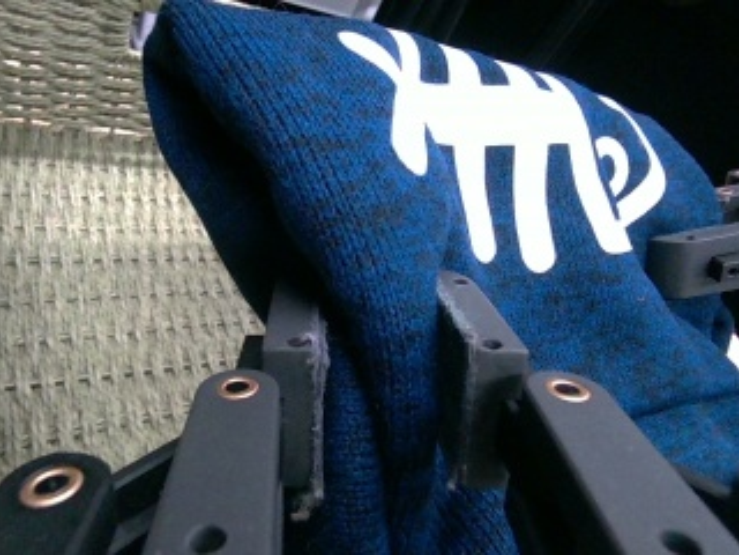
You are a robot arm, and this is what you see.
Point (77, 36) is 73 millimeters above the tabletop.
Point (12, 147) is 0 millimeters above the tabletop.
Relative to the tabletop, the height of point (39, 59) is 55 millimeters.
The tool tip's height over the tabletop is 181 millimeters.
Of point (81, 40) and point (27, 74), point (27, 74) is lower.
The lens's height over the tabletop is 262 millimeters.
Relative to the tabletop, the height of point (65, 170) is 0 millimeters.
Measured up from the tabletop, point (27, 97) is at 27 millimeters.
